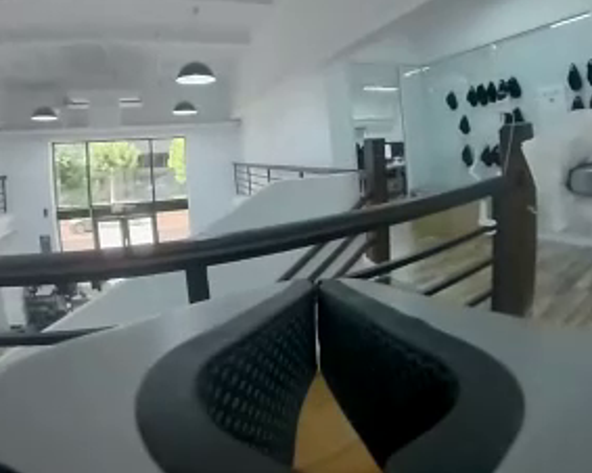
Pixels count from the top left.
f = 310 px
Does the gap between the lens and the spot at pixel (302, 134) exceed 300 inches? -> Nope.
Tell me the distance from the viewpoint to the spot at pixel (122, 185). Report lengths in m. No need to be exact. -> 6.31
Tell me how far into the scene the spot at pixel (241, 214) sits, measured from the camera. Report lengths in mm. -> 2312
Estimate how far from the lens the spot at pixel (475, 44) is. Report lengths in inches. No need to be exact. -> 114
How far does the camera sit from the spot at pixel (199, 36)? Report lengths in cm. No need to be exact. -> 455
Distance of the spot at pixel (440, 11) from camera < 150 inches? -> Yep.
